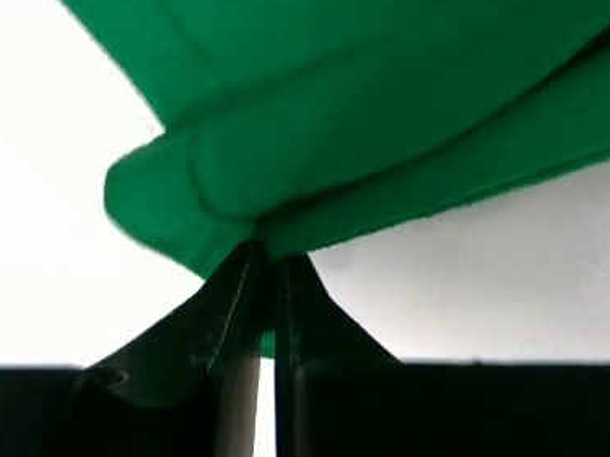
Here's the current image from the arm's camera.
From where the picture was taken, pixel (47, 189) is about 7.5 inches away.
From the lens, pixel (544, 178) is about 5.2 inches away.
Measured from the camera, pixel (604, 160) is 5.0 inches away.
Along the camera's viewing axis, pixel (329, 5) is 5.2 inches out.
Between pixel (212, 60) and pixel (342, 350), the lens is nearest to pixel (342, 350).
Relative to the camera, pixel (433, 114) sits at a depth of 5.2 inches.
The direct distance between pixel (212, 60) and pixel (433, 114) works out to 2.1 inches.
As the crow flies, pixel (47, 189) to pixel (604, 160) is 6.0 inches.
